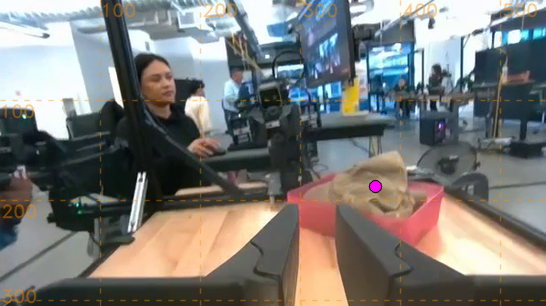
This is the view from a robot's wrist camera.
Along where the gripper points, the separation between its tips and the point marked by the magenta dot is 39 cm.
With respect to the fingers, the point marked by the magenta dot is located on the right.
